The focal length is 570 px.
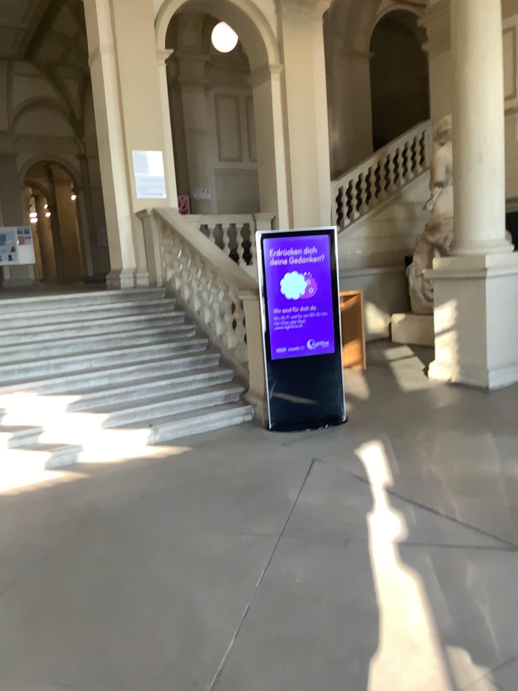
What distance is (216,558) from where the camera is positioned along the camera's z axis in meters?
2.98

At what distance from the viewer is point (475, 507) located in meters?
3.39

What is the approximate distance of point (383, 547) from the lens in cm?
300

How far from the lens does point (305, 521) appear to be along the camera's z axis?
3.36 meters

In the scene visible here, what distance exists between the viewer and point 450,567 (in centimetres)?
277

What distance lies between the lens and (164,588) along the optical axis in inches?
108

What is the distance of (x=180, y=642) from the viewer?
2357 mm

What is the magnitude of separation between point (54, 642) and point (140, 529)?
3.33 ft

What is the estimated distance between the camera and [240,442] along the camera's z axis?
4965mm

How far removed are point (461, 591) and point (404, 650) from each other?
50cm

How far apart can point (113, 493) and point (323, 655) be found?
2.15m

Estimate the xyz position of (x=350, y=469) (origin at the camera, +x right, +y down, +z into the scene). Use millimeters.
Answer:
(671, 951, 4121)

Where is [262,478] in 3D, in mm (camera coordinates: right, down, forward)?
(28, 999, 4078)

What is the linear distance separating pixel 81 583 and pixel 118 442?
2188 millimetres

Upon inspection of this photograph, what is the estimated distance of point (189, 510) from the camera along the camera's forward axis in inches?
142

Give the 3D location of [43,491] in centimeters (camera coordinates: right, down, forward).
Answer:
(-154, 110, 411)
